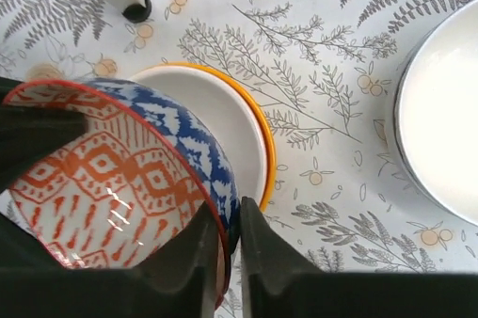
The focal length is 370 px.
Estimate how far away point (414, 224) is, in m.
0.261
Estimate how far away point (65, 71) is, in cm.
30.1
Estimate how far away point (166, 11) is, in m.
0.284
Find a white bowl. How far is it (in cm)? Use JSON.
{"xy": [461, 127], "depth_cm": 25.1}
